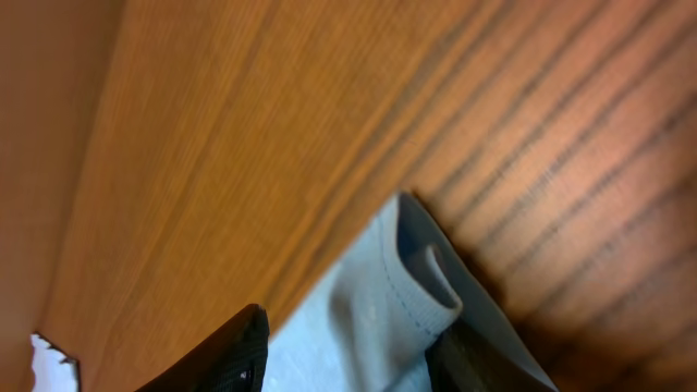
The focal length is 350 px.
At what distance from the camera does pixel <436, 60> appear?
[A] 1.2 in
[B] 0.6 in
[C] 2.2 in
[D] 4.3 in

[D] 4.3 in

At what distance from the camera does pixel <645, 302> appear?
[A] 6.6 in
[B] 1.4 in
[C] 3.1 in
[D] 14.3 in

[C] 3.1 in

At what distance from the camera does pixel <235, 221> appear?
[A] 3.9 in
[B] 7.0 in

[B] 7.0 in

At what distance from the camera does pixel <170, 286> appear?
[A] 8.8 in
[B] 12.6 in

[A] 8.8 in

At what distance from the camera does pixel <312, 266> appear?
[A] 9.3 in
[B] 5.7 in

[B] 5.7 in

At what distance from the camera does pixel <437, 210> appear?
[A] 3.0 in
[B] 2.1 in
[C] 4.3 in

[C] 4.3 in

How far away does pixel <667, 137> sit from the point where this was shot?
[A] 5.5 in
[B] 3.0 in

[B] 3.0 in

